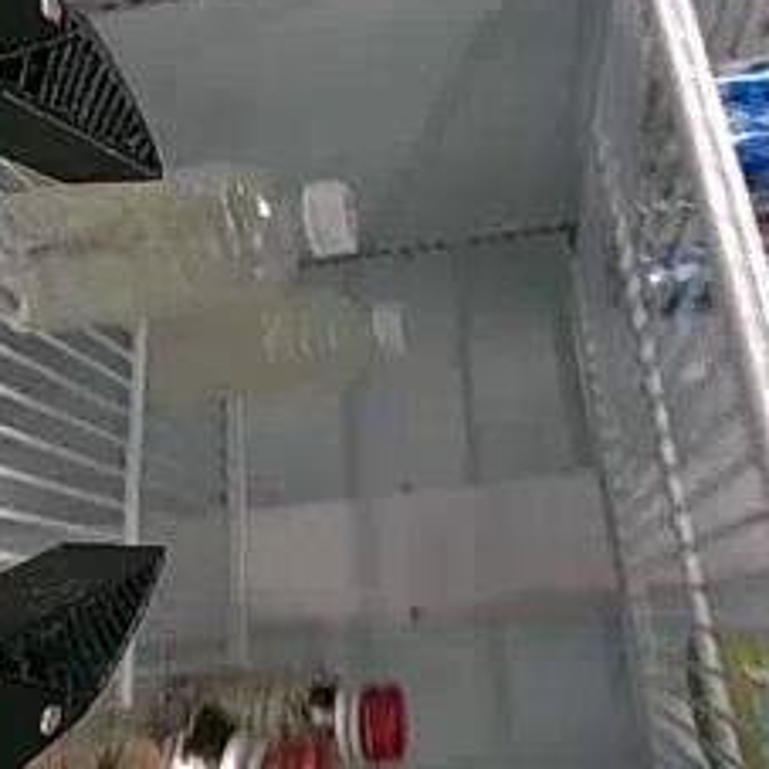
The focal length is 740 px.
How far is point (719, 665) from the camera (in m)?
0.328
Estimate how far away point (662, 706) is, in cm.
49.5
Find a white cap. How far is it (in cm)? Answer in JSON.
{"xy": [330, 201], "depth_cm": 29.7}
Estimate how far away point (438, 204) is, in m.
0.537
